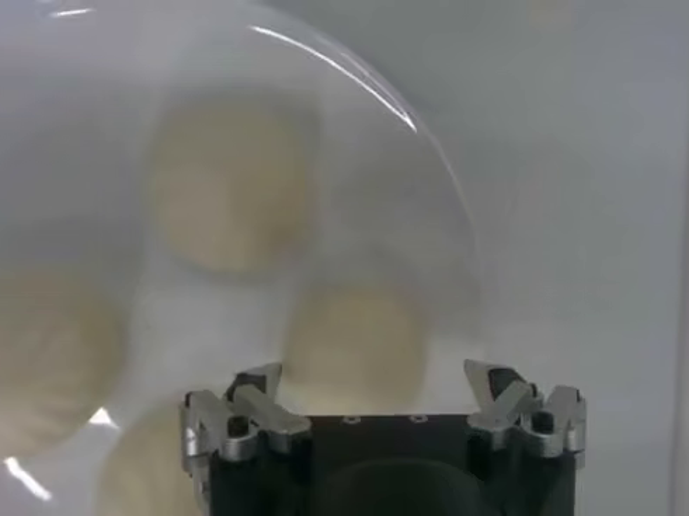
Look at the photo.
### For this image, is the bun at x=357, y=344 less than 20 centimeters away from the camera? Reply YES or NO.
NO

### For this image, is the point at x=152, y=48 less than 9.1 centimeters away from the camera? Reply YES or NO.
NO

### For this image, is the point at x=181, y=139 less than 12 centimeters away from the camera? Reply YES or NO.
NO

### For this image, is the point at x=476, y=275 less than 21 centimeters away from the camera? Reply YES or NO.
NO

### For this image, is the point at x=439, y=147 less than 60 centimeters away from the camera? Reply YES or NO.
YES

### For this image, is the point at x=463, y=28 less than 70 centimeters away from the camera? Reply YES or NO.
YES

